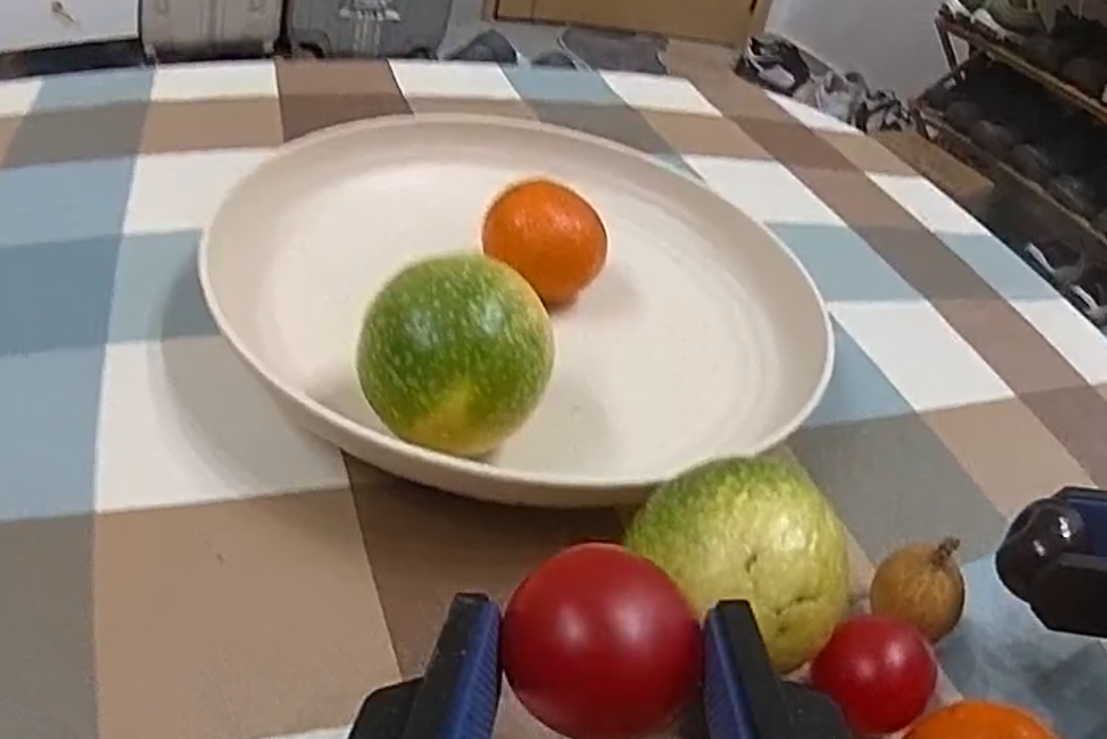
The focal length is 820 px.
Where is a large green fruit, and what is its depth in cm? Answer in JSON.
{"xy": [458, 348], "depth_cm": 17.5}
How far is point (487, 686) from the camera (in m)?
0.109
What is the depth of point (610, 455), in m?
0.221
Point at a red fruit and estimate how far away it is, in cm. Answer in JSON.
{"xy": [597, 646], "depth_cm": 11.5}
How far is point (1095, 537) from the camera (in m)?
0.178
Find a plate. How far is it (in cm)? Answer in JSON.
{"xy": [692, 353], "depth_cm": 26.9}
